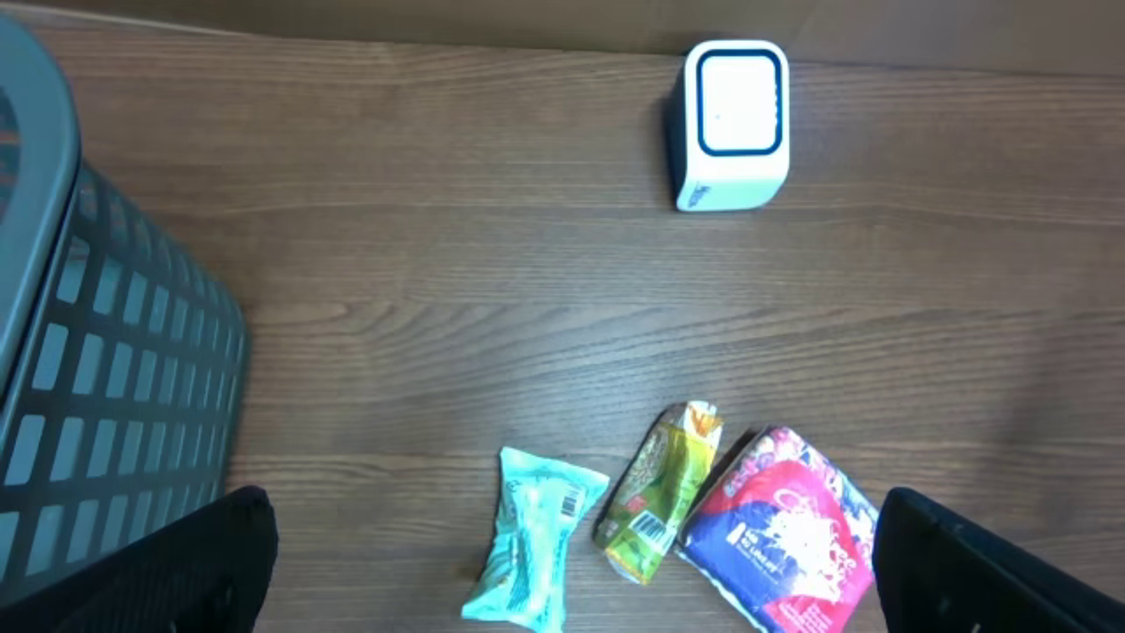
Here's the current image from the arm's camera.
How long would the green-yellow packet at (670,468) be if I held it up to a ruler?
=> 13.6 cm
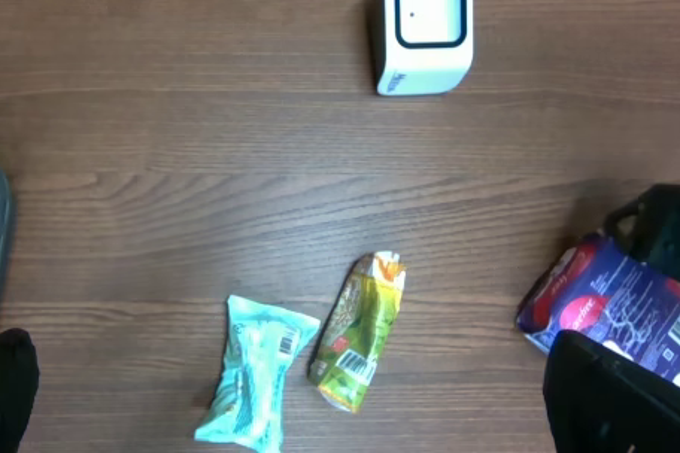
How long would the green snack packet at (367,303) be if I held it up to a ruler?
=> 13.5 cm
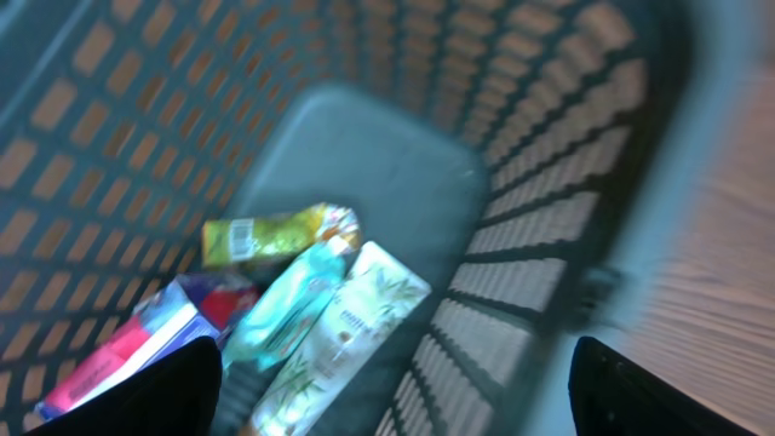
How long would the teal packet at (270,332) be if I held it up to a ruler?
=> 11.6 cm
